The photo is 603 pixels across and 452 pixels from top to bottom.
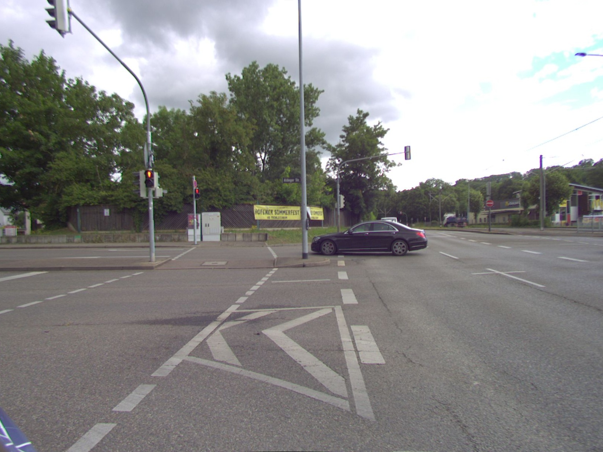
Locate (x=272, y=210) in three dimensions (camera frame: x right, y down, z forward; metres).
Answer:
(-2.16, -1.14, 27.80)

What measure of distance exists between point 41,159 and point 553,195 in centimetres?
7064

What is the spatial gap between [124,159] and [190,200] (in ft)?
27.4

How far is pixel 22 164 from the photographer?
2580 cm

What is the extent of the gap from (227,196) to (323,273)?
15402mm

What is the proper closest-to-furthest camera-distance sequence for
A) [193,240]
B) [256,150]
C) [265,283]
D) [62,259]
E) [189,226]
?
[265,283]
[62,259]
[193,240]
[189,226]
[256,150]

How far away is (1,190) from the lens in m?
25.9

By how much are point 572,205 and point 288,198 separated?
7165 cm

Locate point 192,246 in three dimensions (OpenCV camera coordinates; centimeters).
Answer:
(-638, 115, 2189)

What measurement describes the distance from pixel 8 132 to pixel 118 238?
34.9 feet

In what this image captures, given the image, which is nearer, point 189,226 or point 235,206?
point 189,226

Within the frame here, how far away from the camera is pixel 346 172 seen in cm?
3871

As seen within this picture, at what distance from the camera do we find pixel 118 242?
23.0 meters

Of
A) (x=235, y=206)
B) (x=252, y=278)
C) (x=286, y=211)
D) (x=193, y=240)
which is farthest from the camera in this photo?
(x=286, y=211)

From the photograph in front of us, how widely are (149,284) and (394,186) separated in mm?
34994

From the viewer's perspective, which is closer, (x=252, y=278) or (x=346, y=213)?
(x=252, y=278)

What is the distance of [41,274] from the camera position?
11.4m

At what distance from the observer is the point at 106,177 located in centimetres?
2598

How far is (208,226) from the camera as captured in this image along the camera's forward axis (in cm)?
2371

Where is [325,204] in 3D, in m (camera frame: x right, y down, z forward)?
(2.04, -1.78, 32.57)

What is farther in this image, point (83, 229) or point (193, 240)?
point (83, 229)

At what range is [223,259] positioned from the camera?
15334 mm

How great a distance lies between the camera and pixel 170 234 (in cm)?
2350
